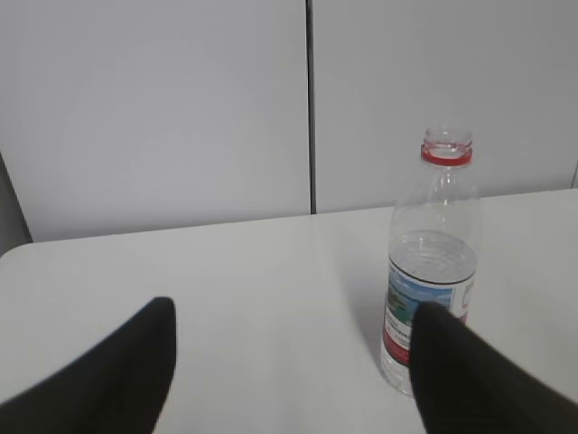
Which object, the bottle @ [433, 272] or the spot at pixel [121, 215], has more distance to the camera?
spot at pixel [121, 215]
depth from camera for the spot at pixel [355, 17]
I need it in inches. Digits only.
20.0
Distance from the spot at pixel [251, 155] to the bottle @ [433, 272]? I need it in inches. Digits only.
13.0
